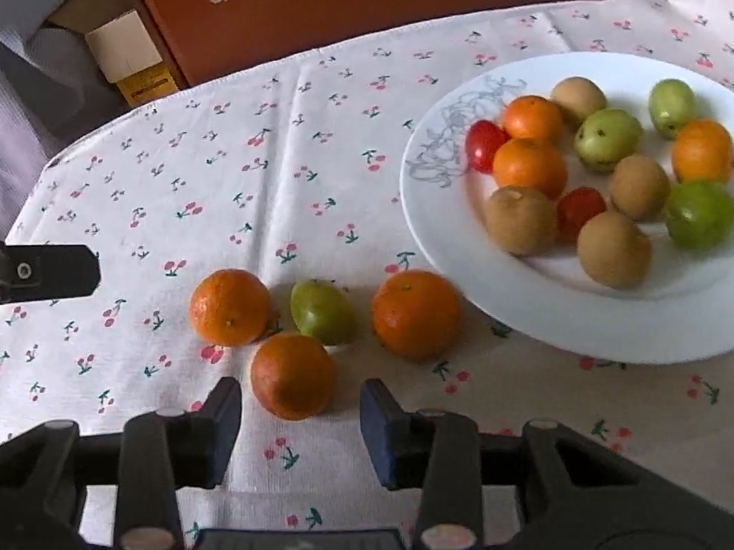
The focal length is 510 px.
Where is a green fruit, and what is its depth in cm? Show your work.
Location: (321, 308)
Endpoints: (291, 313), (353, 313)
Span in the image = 353 − 291 = 62 px
Physical span ≈ 2.4 cm
Depth = focal length × physical span / span in the image = 510 × 2.4 / 62 = 19.7 cm
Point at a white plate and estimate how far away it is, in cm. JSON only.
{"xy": [699, 305], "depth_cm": 14.2}
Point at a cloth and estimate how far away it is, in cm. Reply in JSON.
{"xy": [268, 169], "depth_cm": 29.9}
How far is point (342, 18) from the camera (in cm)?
35.9
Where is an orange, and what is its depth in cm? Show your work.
Location: (416, 305)
Endpoints: (416, 270), (416, 360)
Span in the image = 360 − 270 = 90 px
Physical span ≈ 3.2 cm
Depth = focal length × physical span / span in the image = 510 × 3.2 / 90 = 18.1 cm
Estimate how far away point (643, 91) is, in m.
0.223
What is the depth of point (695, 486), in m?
0.113
